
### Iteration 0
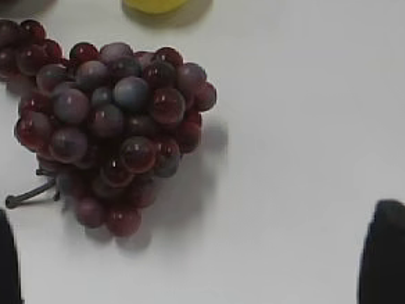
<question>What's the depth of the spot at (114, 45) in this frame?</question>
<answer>~38.7 centimetres</answer>

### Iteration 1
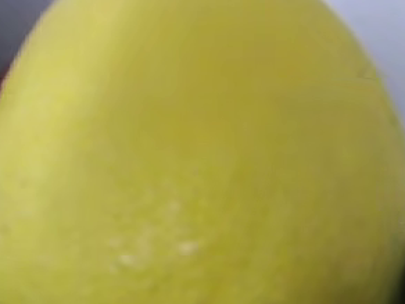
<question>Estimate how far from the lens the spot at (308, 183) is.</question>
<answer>~7.6 centimetres</answer>

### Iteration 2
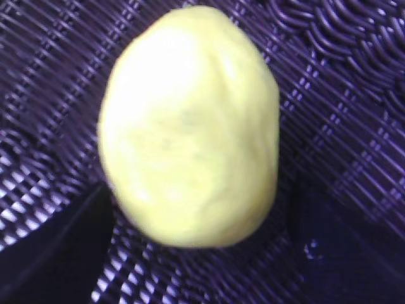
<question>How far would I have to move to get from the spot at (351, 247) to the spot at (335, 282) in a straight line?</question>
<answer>~1.5 centimetres</answer>
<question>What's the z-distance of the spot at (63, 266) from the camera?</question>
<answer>~8.1 centimetres</answer>
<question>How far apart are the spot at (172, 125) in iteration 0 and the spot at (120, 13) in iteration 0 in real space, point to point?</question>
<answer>~16.2 centimetres</answer>
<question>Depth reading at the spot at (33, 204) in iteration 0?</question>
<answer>~38.9 centimetres</answer>
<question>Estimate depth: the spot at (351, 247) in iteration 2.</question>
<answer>~7.8 centimetres</answer>
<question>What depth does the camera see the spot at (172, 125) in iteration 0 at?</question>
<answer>~35.3 centimetres</answer>
